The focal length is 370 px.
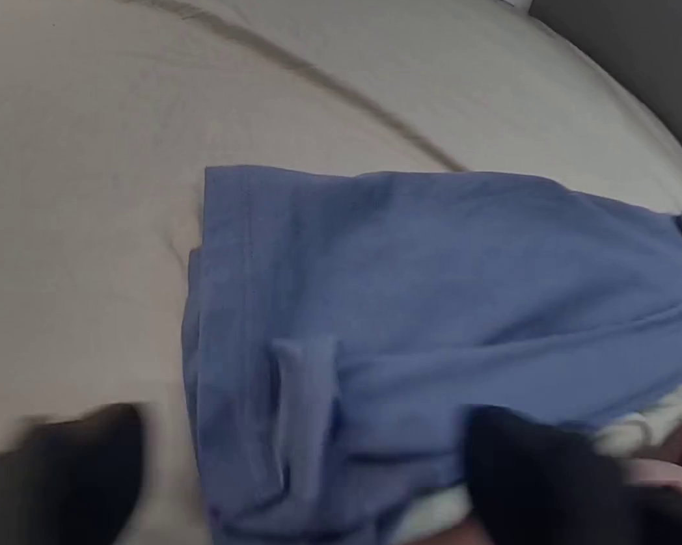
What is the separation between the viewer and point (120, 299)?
0.129 metres

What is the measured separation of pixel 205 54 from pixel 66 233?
189mm

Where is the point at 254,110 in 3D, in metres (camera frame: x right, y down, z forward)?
(-0.054, -0.102, 0.214)

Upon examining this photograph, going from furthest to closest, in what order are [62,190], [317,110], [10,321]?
[317,110] > [62,190] > [10,321]

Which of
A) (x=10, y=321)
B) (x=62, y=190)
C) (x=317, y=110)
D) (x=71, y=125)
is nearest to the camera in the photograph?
(x=10, y=321)

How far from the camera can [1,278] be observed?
0.112m

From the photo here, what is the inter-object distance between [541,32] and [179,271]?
1242 mm

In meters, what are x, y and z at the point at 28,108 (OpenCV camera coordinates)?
(-0.200, -0.102, 0.164)

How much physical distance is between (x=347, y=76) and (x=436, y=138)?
0.091m

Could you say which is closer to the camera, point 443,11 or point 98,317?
point 98,317

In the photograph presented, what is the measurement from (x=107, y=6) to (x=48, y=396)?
1.273ft

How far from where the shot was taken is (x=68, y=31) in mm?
223

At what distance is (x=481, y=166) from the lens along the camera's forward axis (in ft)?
0.829

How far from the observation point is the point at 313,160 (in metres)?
0.202

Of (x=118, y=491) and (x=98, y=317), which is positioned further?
(x=98, y=317)

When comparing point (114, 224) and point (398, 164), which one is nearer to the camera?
point (114, 224)

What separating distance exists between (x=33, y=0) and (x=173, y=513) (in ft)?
1.739

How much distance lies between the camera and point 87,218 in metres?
0.141

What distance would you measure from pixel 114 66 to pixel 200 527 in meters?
0.286

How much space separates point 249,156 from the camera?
190mm

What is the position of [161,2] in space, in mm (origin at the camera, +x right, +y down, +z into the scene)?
(-186, -283, 288)

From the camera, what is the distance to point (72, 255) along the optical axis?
0.130 metres

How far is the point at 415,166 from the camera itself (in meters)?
0.227
